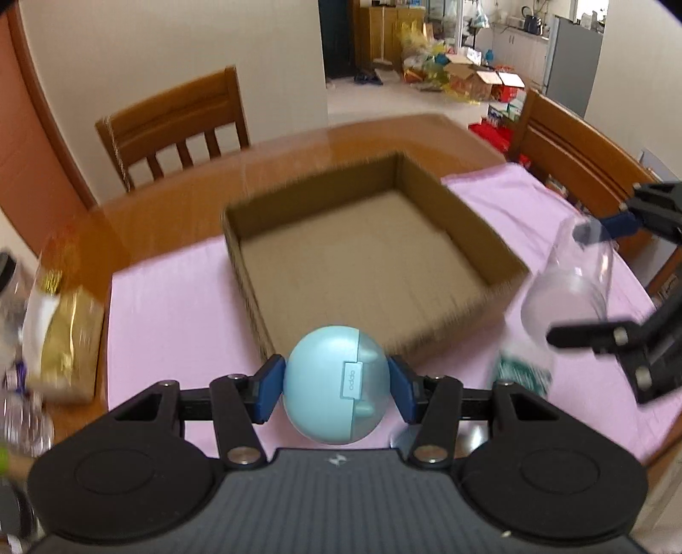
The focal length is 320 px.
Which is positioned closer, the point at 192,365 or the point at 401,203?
the point at 192,365

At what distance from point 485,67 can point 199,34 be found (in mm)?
2795

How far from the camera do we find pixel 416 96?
2.624 meters

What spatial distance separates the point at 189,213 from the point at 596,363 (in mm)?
608

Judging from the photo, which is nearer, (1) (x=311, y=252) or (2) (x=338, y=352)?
(2) (x=338, y=352)

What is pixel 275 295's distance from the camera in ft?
1.110

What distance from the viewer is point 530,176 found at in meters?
0.472

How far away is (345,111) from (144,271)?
2486 mm

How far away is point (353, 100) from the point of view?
257.2cm

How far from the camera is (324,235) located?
0.392 meters

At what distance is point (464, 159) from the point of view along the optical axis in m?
0.517

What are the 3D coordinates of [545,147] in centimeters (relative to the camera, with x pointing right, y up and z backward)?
(43.4, 28.9, -51.0)

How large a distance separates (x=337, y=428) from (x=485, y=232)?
0.860 ft

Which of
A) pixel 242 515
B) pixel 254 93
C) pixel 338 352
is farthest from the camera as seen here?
pixel 254 93

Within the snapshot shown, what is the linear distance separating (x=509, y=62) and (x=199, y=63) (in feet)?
13.286

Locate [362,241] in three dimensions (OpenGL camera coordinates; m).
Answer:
(0.030, 0.055, -0.381)

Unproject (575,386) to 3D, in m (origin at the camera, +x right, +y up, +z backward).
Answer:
(0.259, -0.108, -0.261)

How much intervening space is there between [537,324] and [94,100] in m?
2.257

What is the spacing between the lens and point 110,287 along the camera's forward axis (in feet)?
1.247

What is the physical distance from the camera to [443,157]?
52.1 centimetres

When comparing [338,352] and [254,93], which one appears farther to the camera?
[254,93]

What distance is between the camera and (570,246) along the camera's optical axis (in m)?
0.157

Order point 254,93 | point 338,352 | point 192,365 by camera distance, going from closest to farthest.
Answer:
point 338,352, point 192,365, point 254,93
